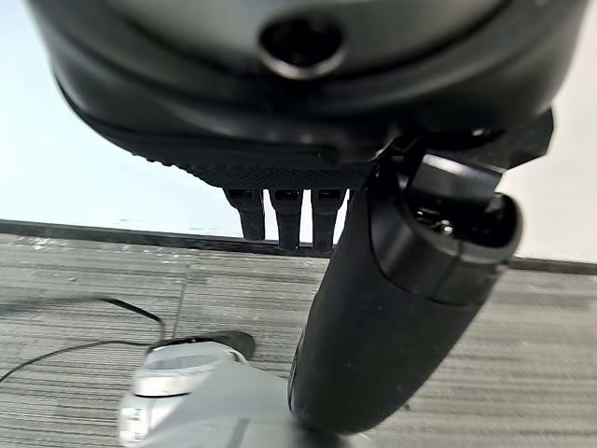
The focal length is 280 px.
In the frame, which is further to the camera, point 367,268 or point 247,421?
point 247,421

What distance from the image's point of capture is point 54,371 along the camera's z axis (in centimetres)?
52.6

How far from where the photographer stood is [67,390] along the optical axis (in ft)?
1.693

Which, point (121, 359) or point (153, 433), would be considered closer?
point (153, 433)

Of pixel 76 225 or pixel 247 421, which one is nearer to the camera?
pixel 247 421

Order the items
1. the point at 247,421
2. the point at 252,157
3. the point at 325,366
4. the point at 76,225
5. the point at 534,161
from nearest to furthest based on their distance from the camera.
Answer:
the point at 252,157
the point at 325,366
the point at 247,421
the point at 534,161
the point at 76,225

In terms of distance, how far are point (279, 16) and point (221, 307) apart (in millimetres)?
607

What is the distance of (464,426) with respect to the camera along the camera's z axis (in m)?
0.544

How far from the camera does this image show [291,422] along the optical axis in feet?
0.541

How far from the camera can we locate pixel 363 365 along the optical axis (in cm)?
8.2

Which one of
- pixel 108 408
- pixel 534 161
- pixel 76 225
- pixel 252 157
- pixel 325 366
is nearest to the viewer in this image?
pixel 252 157

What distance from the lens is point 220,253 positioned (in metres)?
0.628

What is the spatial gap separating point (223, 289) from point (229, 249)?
90mm

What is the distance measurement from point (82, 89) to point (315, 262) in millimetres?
594

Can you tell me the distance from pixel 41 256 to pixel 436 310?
31.18 inches

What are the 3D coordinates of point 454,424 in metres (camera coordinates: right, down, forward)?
(0.275, 0.365, 0.544)

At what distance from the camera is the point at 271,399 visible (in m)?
0.186

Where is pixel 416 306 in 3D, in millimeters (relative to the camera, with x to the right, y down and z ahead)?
(23, 16, 64)

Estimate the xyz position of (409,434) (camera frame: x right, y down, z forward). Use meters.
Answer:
(0.183, 0.377, 0.533)

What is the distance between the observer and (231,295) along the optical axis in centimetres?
59.9

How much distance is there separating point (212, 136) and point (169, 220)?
0.664 meters

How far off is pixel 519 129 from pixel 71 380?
73.6 cm

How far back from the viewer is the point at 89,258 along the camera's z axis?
597 mm
